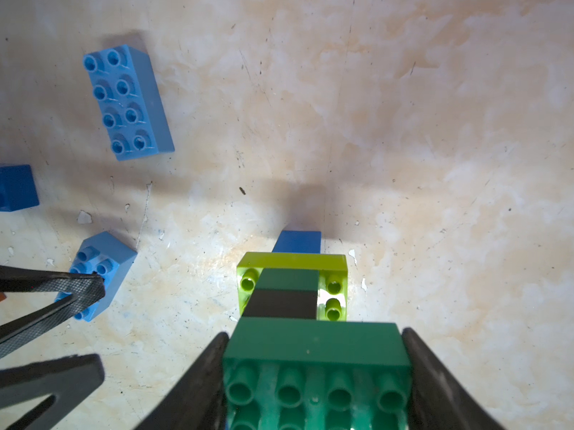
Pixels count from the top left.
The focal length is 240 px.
1. From the fingertips, how would one move along the gripper's axes to arrive at the small blue brick at [118, 67]? Round it. Reply in plain English.
About 12 centimeters to the left, 9 centimeters up and 11 centimeters forward.
